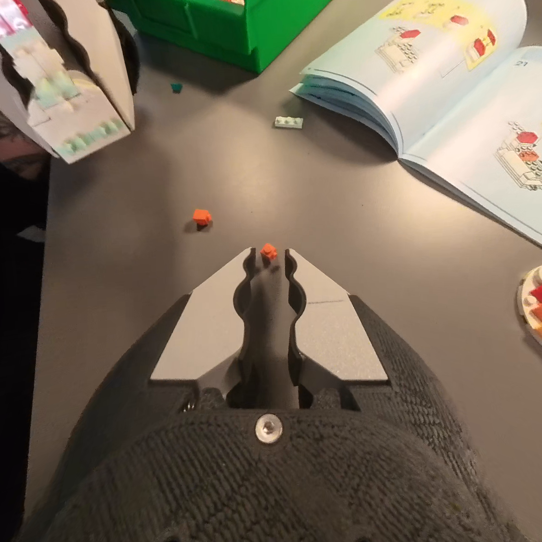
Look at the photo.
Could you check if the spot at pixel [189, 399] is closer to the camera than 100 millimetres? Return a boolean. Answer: true
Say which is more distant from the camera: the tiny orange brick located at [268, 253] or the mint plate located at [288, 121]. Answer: My answer is the mint plate.
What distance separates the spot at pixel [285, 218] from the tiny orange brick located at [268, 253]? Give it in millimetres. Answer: It's about 36 millimetres.
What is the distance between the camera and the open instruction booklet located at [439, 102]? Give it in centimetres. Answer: Approximately 17.9 centimetres.
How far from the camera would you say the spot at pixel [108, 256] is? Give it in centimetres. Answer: Somewhere near 17.4 centimetres.
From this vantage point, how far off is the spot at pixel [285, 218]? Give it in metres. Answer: Its depth is about 0.172 metres.
